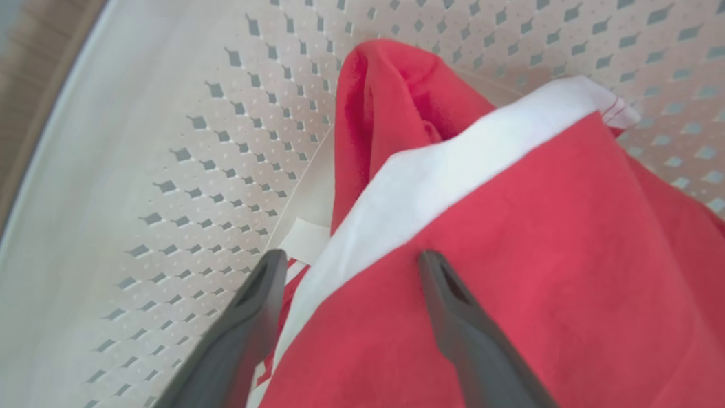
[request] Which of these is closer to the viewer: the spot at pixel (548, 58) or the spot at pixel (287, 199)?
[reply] the spot at pixel (548, 58)
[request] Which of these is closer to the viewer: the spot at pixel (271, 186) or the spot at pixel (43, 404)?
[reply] the spot at pixel (43, 404)
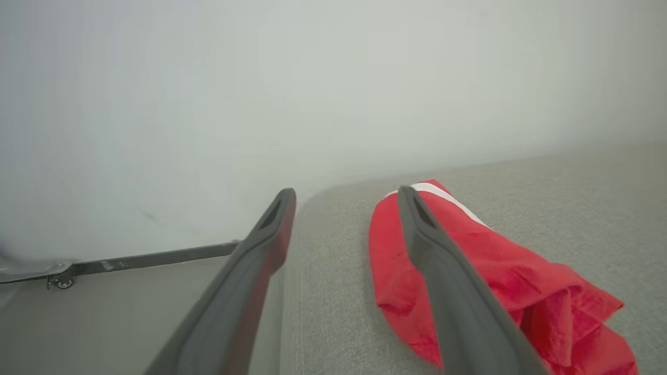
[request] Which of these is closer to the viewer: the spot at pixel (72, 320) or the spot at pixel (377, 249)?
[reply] the spot at pixel (377, 249)
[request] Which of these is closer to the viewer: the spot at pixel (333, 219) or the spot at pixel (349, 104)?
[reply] the spot at pixel (333, 219)
